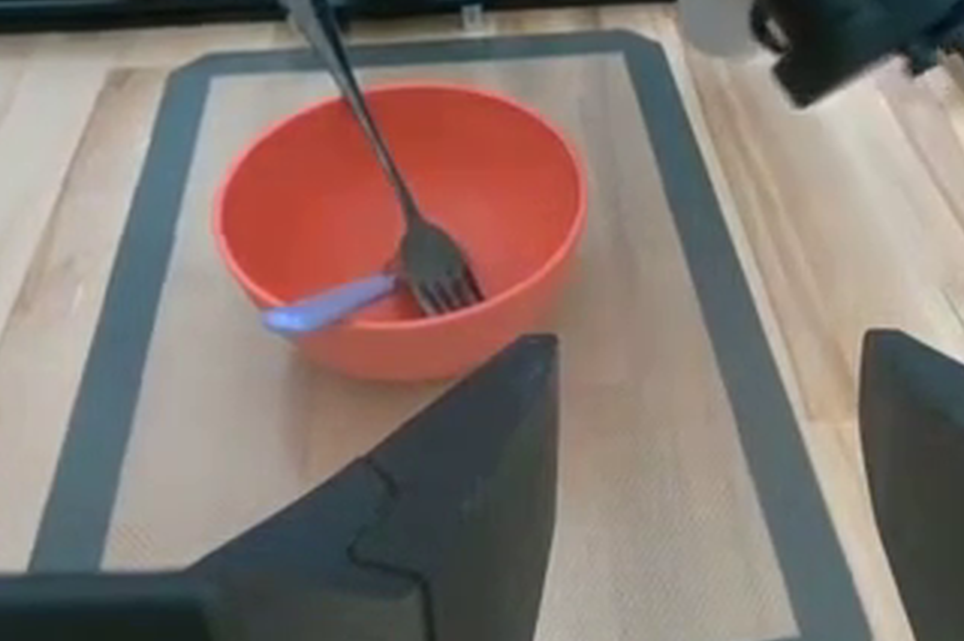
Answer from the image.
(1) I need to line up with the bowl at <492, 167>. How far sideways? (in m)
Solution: Left by 0.076 metres.
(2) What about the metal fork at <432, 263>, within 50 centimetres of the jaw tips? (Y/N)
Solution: Y.
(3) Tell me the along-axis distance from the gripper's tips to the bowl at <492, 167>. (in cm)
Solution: 34.5 centimetres.
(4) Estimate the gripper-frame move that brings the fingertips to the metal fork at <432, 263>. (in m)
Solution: Left by 0.097 metres; down by 0.117 metres; forward by 0.291 metres.
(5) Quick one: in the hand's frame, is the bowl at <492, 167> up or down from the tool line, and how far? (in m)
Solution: Down by 0.091 metres.
